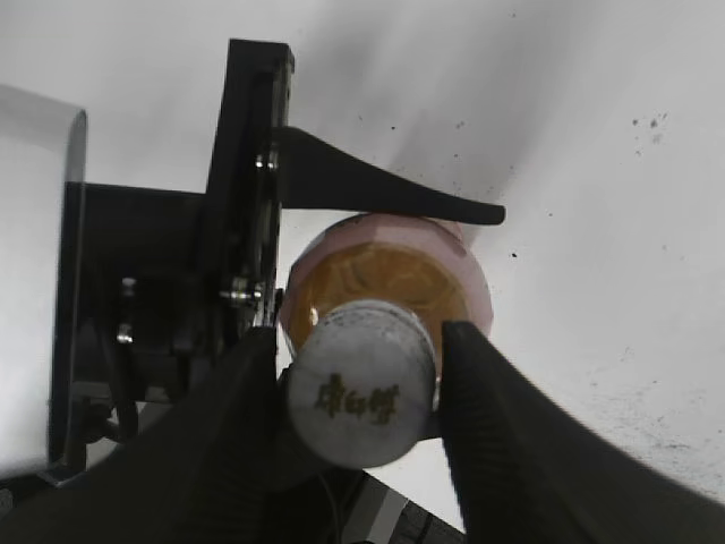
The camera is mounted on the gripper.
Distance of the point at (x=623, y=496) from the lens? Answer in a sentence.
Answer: The estimated depth of the point at (x=623, y=496) from the camera is 6.3 centimetres.
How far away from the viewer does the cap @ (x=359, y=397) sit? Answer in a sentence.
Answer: The range from the camera to the cap @ (x=359, y=397) is 10.7 centimetres.
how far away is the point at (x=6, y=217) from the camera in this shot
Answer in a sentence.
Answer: The camera is separated from the point at (x=6, y=217) by 9.3 centimetres.
